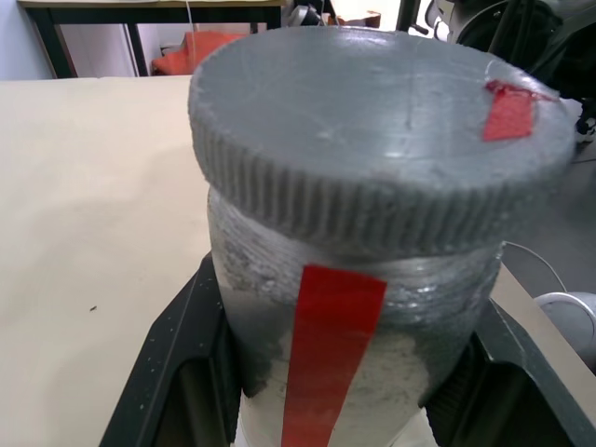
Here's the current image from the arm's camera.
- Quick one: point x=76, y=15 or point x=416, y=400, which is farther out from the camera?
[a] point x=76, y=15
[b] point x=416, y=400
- [a]
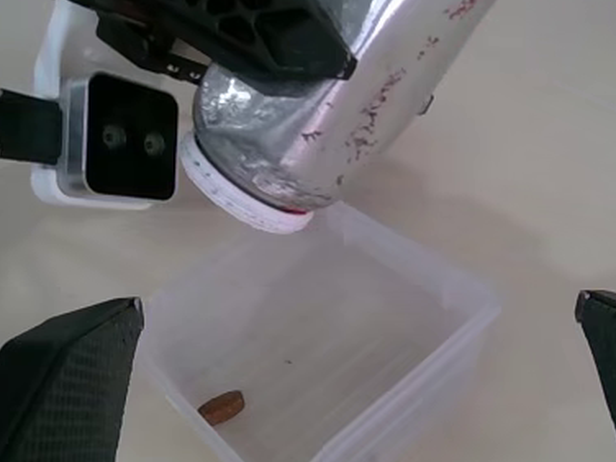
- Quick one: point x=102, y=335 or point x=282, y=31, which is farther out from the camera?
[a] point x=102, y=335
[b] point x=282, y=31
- [b]
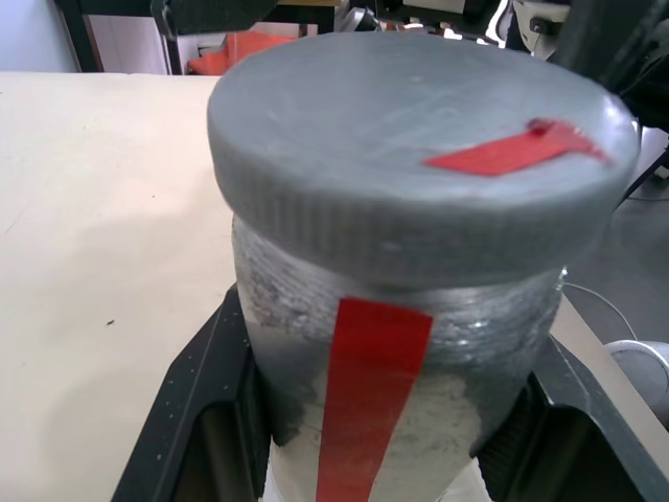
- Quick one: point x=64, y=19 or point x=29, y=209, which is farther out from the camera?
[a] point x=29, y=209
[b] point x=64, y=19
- [b]
